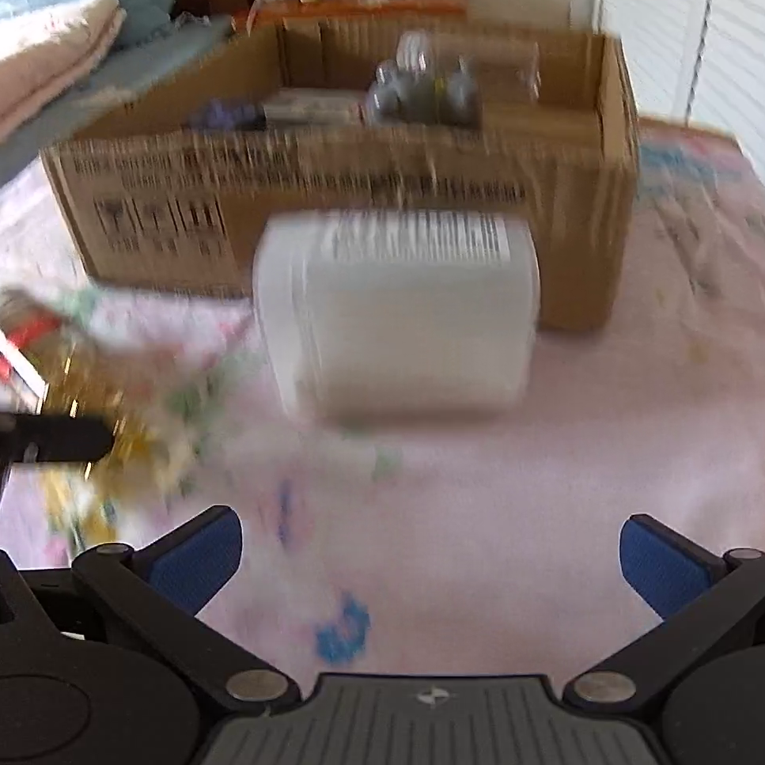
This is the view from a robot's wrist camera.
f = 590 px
(1) Let's figure out how wide the white container at [384, 312] is.
Solution: Probably around 8.1 cm.
